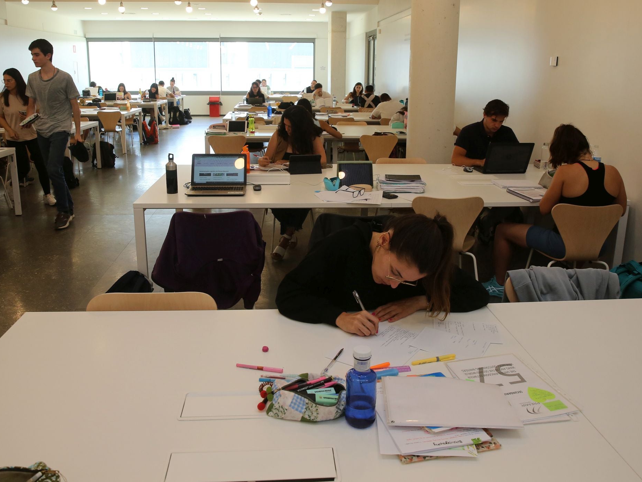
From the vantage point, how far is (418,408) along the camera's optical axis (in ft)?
4.27

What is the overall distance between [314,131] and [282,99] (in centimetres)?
861

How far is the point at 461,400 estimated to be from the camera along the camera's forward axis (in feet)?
4.36

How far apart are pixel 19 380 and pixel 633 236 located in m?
3.97

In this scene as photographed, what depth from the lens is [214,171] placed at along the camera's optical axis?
139 inches

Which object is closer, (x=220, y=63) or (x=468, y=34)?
(x=468, y=34)

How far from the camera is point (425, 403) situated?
1.32m

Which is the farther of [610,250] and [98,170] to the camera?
[98,170]

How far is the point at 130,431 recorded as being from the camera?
1.26 m

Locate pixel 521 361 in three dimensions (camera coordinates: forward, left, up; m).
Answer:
(1.59, -0.59, -0.35)

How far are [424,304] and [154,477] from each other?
1092mm

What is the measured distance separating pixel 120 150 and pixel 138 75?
31.9ft

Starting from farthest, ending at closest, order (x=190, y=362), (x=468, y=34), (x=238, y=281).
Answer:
(x=468, y=34) > (x=238, y=281) > (x=190, y=362)

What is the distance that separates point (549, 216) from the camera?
429 cm

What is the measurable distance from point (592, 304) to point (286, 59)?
18521mm

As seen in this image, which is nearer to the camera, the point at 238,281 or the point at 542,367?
the point at 542,367

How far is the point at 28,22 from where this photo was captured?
14.0 meters

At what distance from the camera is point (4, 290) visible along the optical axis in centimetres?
384

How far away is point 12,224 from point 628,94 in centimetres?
557

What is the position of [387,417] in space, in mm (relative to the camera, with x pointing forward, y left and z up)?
(1290, -159, -421)

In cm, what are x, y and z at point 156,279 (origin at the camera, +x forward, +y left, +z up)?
(269, 83, -19)

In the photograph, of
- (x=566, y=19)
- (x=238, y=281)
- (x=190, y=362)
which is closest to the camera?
(x=190, y=362)

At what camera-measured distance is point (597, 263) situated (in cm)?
379
